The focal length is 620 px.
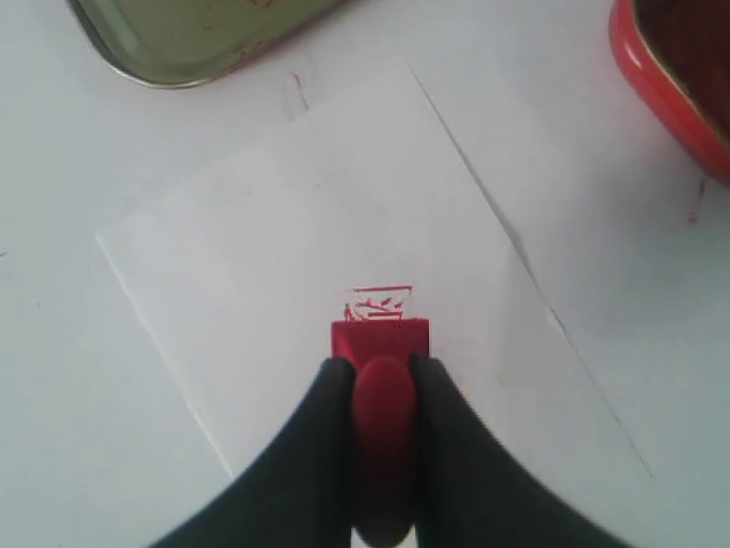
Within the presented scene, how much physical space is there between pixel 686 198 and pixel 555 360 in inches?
2.28

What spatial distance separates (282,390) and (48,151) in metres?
0.098

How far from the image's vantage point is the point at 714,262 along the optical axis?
0.562ft

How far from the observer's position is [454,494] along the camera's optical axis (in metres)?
0.075

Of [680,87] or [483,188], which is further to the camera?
[483,188]

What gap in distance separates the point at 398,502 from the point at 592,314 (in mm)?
99

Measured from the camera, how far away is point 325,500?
0.074 m

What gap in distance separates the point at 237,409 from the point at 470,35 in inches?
4.98

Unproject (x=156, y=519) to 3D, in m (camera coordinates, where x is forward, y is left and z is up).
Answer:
(0.185, 0.060, -0.070)

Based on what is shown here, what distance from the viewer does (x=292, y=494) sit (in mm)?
75

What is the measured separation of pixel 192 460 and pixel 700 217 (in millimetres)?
159

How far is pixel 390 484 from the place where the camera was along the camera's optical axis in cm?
9.6

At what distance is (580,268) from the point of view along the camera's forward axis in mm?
174

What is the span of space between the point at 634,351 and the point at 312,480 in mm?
126

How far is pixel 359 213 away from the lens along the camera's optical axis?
0.177 metres

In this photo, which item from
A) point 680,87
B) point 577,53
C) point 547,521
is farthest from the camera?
point 577,53

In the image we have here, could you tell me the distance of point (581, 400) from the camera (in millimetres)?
175

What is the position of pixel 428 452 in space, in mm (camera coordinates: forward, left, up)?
(90, -9, -25)

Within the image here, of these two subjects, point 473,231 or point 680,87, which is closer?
point 680,87

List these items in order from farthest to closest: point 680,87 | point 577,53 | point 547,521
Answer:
point 577,53
point 680,87
point 547,521

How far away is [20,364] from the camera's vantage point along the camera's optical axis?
0.185m

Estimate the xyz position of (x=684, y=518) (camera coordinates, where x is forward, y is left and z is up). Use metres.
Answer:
(0.175, -0.088, -0.067)

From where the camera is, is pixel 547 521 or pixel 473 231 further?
pixel 473 231
